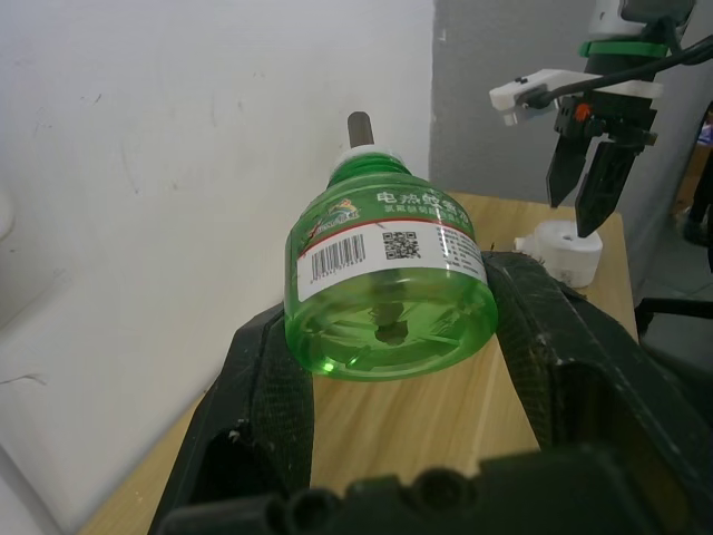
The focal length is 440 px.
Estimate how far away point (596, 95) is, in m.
0.28
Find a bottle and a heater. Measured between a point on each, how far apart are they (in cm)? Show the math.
Bottle: at (389, 284), depth ~ 7.5 cm
Heater: at (565, 246), depth ~ 38.1 cm
Gap in the image plane ~ 17.7 cm
Depth gap = 38.1 - 7.5 = 30.6 cm
Distance = sqrt(gap in the image plane**2 + depth gap**2) = sqrt(17.7**2 + 30.6**2) = 35.4 cm
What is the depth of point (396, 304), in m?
0.08
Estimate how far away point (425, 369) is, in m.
0.10
